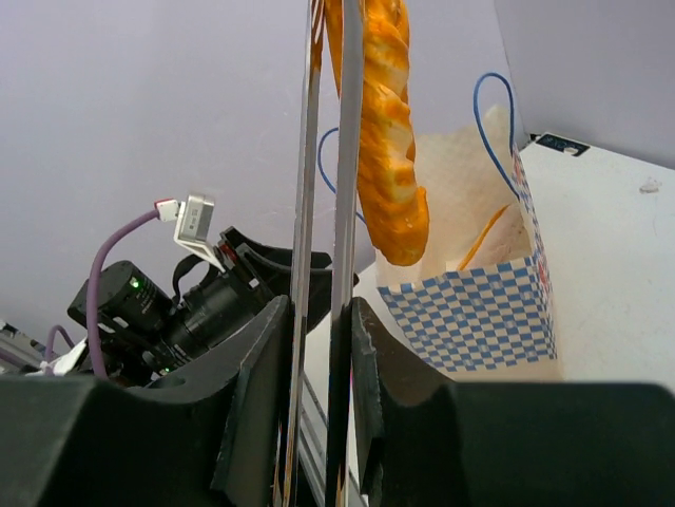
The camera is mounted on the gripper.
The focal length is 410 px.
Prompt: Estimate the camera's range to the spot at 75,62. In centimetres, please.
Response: approximately 55.7cm

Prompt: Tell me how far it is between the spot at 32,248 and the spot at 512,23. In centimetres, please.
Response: approximately 91.1cm

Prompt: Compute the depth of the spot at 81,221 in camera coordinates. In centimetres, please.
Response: approximately 64.9cm

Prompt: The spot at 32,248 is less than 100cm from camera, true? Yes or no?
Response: yes

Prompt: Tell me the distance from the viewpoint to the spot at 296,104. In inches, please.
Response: approximately 27.4in

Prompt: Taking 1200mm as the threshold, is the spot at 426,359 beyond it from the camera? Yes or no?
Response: no

